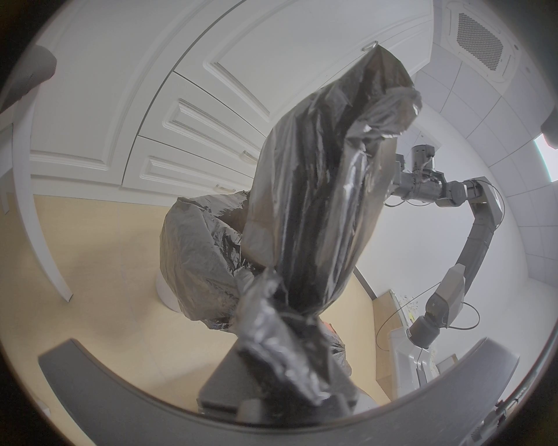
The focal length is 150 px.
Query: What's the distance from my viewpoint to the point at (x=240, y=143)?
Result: I'd say 49.2 cm.
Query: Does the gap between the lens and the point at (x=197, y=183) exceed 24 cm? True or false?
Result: true
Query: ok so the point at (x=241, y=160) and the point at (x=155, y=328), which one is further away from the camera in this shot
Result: The point at (x=241, y=160) is further.
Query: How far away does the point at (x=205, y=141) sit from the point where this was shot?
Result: I'd estimate 41.2 cm.
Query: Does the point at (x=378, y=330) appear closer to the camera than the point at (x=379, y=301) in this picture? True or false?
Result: true
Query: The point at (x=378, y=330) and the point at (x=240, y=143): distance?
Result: It comes to 208.6 cm.
